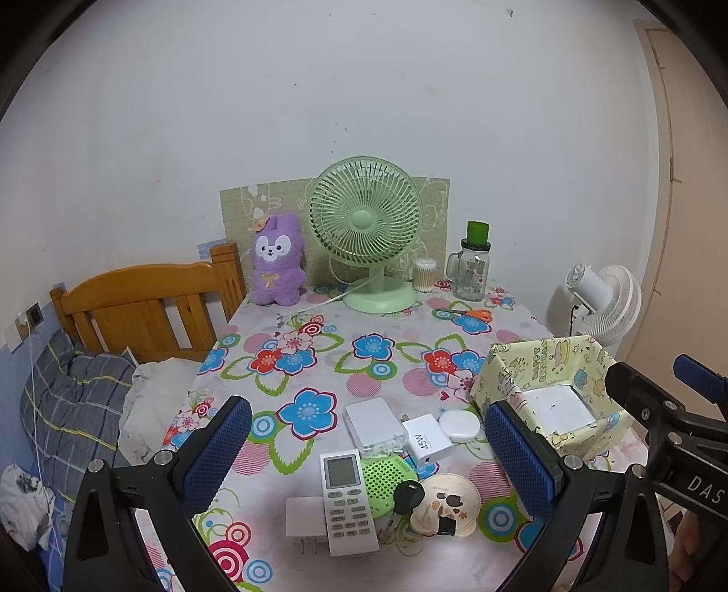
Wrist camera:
What distance separates the round white puck at column 460, row 426 from the camera? Give it in cm. Roughly is fine. 31
Is the camera more than 40 centimeters away from the green perforated disc at column 389, row 478? nope
How far is the cotton swab jar at column 426, row 274 from the white remote at column 348, row 501? Give it in cm. Roughly is fine. 56
Order the white case at column 373, row 428 and the green fan at column 364, row 228 by distance to the camera: which is closest? white case
Depth estimate for the purple plush at column 276, row 260, please. Give it in cm. Roughly is fine. 61
What's the depth to the cotton swab jar at column 426, row 274? Give it in cm. Roughly is fine. 68
Estimate how far from the lens the black key at column 406, row 497 is. Give it in cm. Roughly is fine. 24
